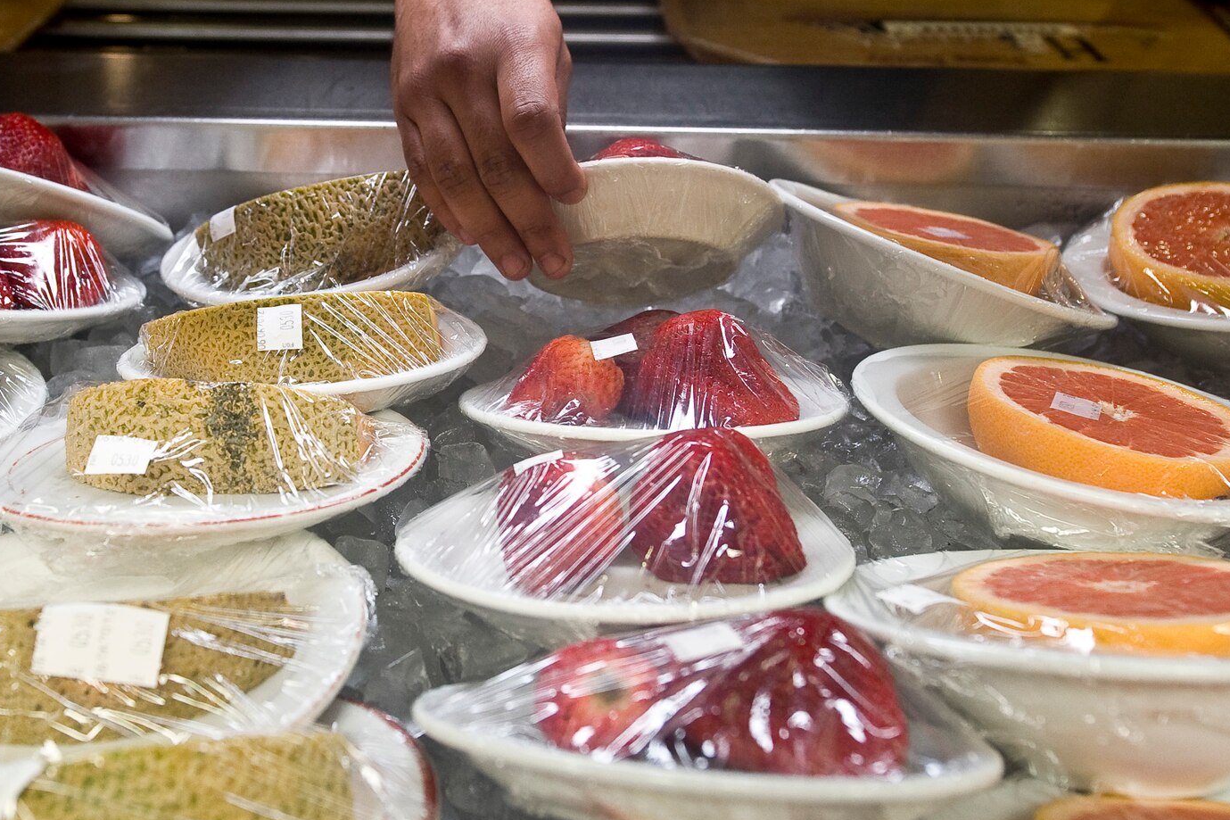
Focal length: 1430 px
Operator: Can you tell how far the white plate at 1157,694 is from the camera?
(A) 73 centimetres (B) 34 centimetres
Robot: B
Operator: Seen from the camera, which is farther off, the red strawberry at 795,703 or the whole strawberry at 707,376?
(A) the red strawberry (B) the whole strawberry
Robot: B
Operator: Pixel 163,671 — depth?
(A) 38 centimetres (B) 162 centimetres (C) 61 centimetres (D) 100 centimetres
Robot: A
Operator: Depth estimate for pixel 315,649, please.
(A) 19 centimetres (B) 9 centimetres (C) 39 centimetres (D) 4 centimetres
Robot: C
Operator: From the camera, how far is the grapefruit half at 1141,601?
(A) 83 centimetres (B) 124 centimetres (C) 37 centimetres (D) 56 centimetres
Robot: C
